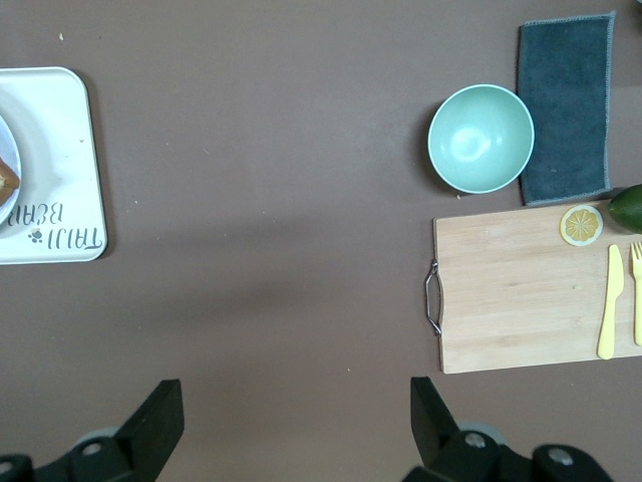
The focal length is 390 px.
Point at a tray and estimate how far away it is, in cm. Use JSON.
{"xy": [54, 225], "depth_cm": 55.7}
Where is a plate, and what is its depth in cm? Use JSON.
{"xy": [5, 210], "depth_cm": 55.1}
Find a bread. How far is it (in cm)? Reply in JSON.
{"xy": [10, 181], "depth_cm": 52.9}
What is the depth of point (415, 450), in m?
0.613
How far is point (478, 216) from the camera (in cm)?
54.1
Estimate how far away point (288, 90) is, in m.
0.523
